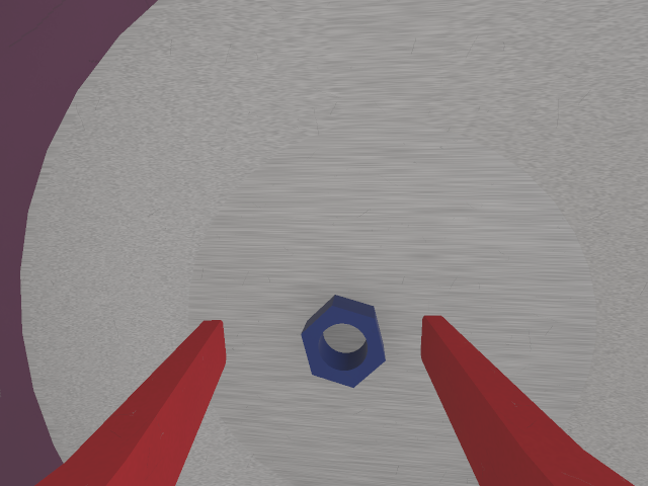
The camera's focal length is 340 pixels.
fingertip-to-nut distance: 2.3 centimetres
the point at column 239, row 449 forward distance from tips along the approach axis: 2.1 centimetres
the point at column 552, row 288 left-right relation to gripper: right
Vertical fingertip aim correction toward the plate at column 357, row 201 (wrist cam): up
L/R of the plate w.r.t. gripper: right
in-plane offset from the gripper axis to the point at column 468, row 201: right 5.0 centimetres; up 3.8 centimetres
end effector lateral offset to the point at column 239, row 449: left 3.4 centimetres
